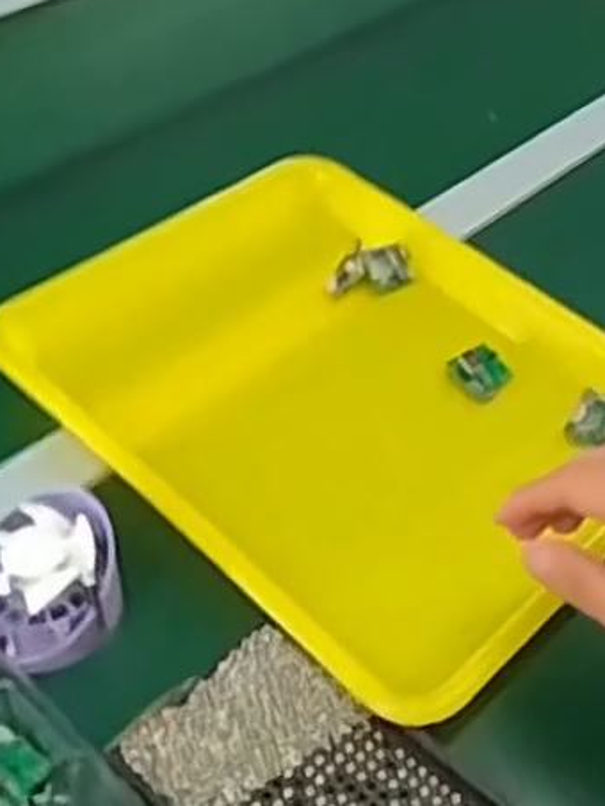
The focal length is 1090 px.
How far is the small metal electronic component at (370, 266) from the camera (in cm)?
66.1
